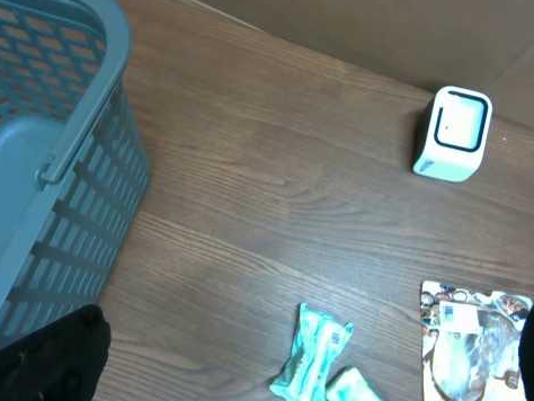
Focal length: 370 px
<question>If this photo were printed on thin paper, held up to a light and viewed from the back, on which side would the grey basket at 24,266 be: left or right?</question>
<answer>Right.</answer>
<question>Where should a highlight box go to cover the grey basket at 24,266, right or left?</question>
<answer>Left.</answer>
